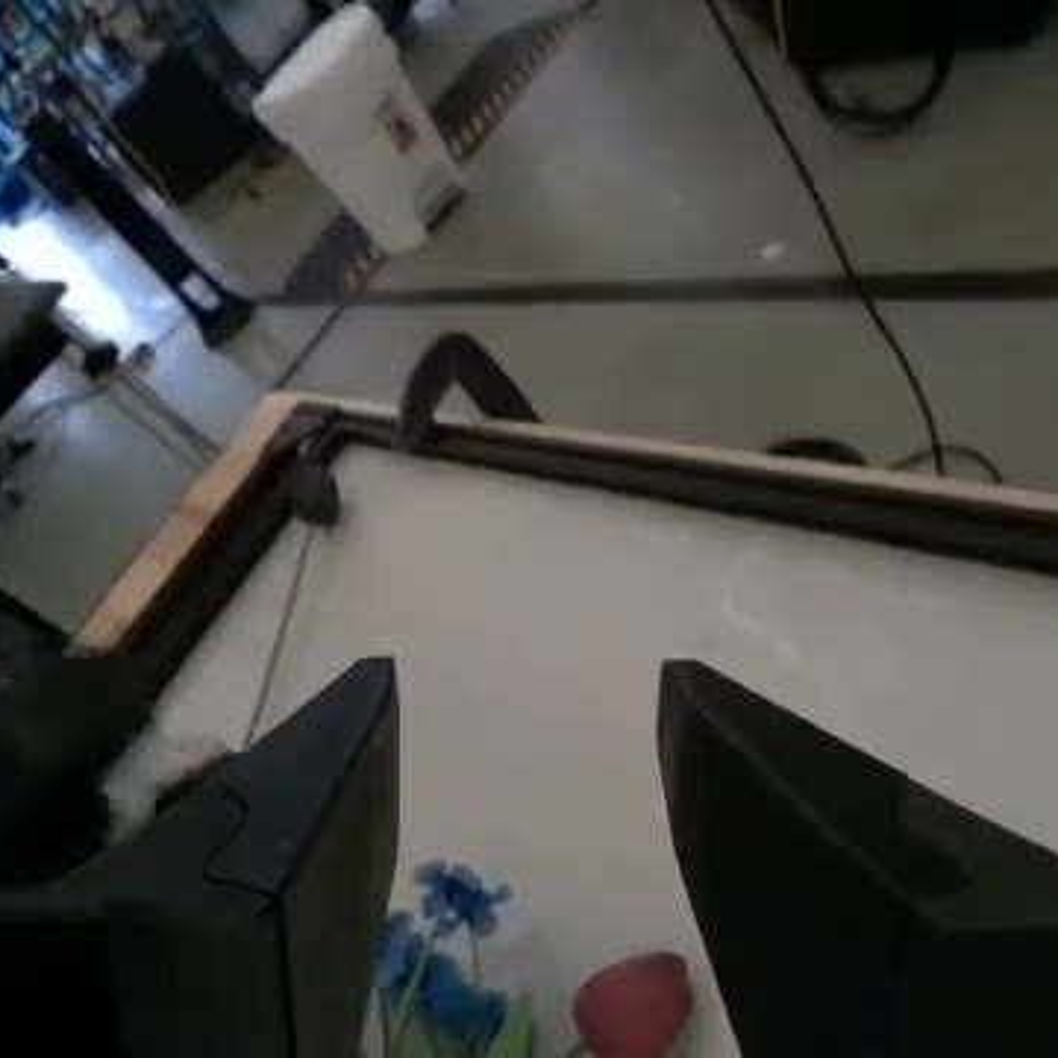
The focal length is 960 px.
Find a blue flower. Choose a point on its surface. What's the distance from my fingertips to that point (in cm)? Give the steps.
Where the fingertips would meet: at (538, 698), depth ≈ 10.9 cm
Blue flower: at (459, 906), depth ≈ 41.1 cm
Forward = object depth - fingertip depth = 41.1 - 10.9 = 30.2 cm
Right of the fingertips ≈ -0.5 cm
Down from the fingertips ≈ 14.2 cm
Straight-line distance = sqrt(forward^2 + right^2 + down^2) = sqrt(30.2^2 + (-0.5)^2 + 14.2^2) = 33.4 cm
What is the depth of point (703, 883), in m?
0.091
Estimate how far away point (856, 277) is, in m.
1.782
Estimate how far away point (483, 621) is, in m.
0.550
